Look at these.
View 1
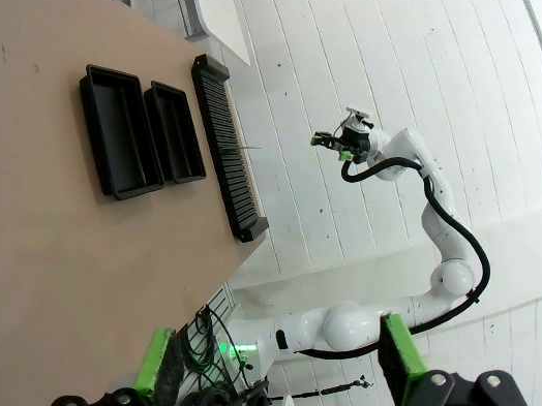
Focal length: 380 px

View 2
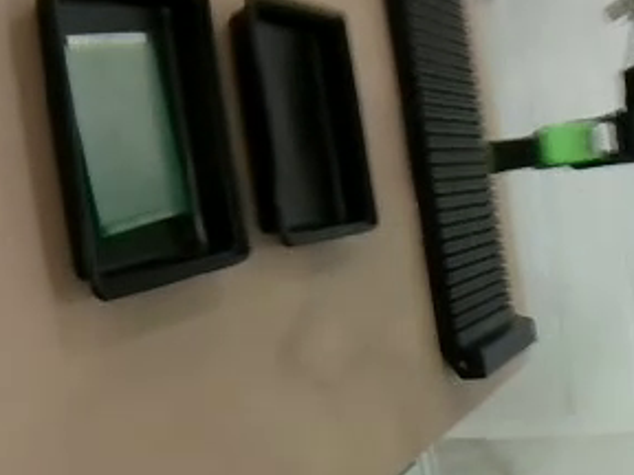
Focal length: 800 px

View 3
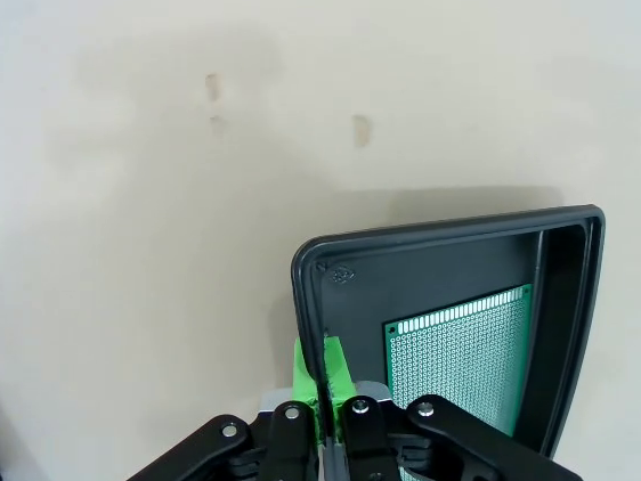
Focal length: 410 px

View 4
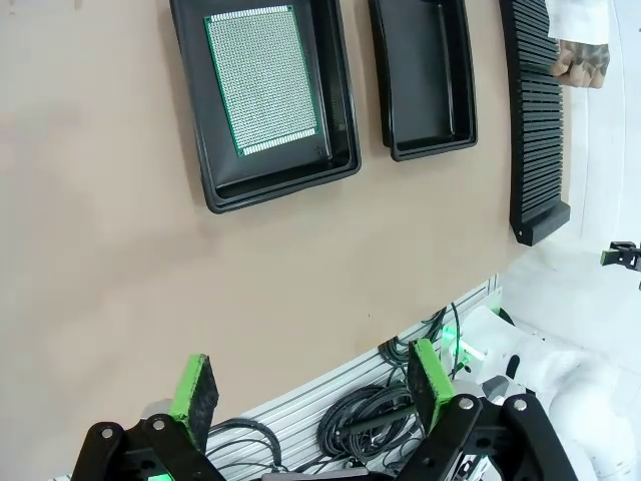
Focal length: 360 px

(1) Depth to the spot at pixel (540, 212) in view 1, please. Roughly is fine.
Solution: Seen from the camera, the spot at pixel (540, 212) in view 1 lies at a depth of 1.7m.
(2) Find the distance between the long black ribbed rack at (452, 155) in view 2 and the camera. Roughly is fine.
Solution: The long black ribbed rack at (452, 155) in view 2 is at a depth of 0.8m.
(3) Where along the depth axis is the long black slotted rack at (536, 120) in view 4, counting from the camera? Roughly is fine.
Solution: The range from the camera to the long black slotted rack at (536, 120) in view 4 is 0.5m.
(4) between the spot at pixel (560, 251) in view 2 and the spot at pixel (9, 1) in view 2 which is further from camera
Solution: Given the spot at pixel (560, 251) in view 2 and the spot at pixel (9, 1) in view 2, the farther one from the lens is the spot at pixel (560, 251) in view 2.
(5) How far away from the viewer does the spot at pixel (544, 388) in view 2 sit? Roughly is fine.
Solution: The spot at pixel (544, 388) in view 2 appears at a camera distance of 2.0m.
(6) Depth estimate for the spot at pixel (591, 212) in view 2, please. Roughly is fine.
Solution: In camera coordinates, the spot at pixel (591, 212) in view 2 has a depth of 1.9m.
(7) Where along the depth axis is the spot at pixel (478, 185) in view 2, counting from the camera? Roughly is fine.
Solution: The camera is separated from the spot at pixel (478, 185) in view 2 by 0.9m.
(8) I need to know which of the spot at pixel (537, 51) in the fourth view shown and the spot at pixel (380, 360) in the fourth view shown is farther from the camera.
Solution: Comparing how far the spot at pixel (537, 51) in the fourth view shown and the spot at pixel (380, 360) in the fourth view shown are from the camera, the farther is the spot at pixel (380, 360) in the fourth view shown.
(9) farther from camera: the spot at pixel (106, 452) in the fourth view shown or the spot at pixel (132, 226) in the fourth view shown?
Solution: Given the spot at pixel (106, 452) in the fourth view shown and the spot at pixel (132, 226) in the fourth view shown, the farther one from the lens is the spot at pixel (132, 226) in the fourth view shown.
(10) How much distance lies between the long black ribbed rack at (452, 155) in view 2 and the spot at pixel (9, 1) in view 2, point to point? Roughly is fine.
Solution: From the long black ribbed rack at (452, 155) in view 2 to the spot at pixel (9, 1) in view 2 it is 0.5m.
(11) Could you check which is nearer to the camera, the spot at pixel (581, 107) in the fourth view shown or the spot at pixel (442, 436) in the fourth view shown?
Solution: In the depth comparison of the spot at pixel (581, 107) in the fourth view shown and the spot at pixel (442, 436) in the fourth view shown, the closer one is the spot at pixel (442, 436) in the fourth view shown.
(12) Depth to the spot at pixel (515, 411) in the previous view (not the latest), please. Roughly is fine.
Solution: The spot at pixel (515, 411) in the previous view (not the latest) lies at roughly 0.2m from the camera.
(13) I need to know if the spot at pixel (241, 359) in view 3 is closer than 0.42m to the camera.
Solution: Yes
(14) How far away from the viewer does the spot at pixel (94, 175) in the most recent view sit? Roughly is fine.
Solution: The range from the camera to the spot at pixel (94, 175) in the most recent view is 0.2m.
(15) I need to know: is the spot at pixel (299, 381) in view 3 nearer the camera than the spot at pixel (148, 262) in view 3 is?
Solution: Yes
